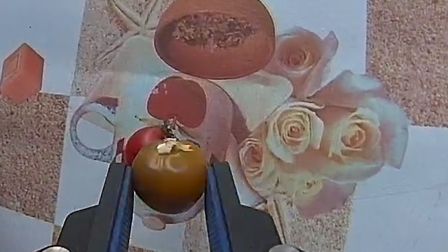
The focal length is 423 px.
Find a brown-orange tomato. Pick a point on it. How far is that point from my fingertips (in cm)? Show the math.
Where the fingertips would meet: pixel (169, 186), depth ≈ 12.9 cm
Brown-orange tomato: pixel (171, 176), depth ≈ 11.3 cm
Forward = object depth - fingertip depth = 11.3 - 12.9 = -1.6 cm
Right of the fingertips ≈ 0.0 cm
Down from the fingertips ≈ -0.8 cm
Distance = √(forward² + right² + down²) = √((-1.6)² + 0.0² + (-0.8)²) = 1.8 cm
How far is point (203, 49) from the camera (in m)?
0.180
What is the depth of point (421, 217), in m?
0.133
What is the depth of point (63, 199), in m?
0.192
